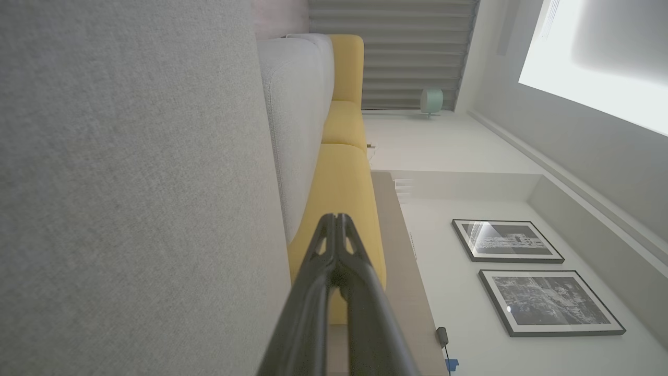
**Question:** So how far away from us is the surface at (529, 237) in this picture?
1. 281 centimeters 2. 180 centimeters 3. 116 centimeters 4. 75 centimeters
**Answer:** 2

**Question:** What's the z-distance of the surface at (465, 47) from the camera?
1. 168 centimeters 2. 1227 centimeters 3. 633 centimeters 4. 326 centimeters
**Answer:** 4

**Question:** please estimate depth for the surface at (173, 92)
1. 18 centimeters 2. 28 centimeters
**Answer:** 1

**Question:** What's the additional depth of the surface at (516, 77) compared with the surface at (607, 124)?
1. 639 centimeters 2. 343 centimeters 3. 185 centimeters 4. 99 centimeters
**Answer:** 4

**Question:** What is the direct line distance between the surface at (173, 92) and the surface at (465, 47)?
1. 205 centimeters 2. 406 centimeters
**Answer:** 2

**Question:** Which is the far one, the surface at (531, 36) or the surface at (525, 236)?
1. the surface at (525, 236) 2. the surface at (531, 36)
**Answer:** 2

